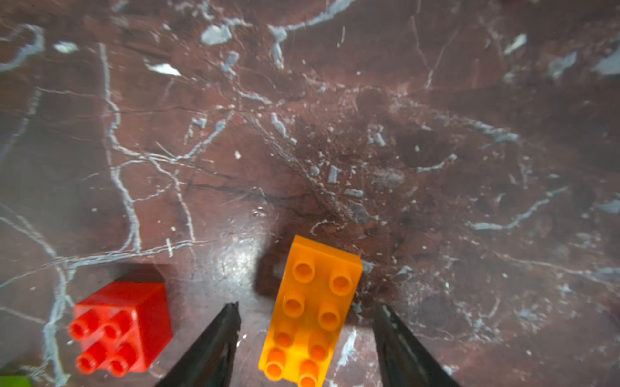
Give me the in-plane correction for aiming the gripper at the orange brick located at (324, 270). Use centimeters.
0.7 right, 1.8 up
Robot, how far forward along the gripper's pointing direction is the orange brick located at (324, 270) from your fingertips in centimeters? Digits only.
0.6
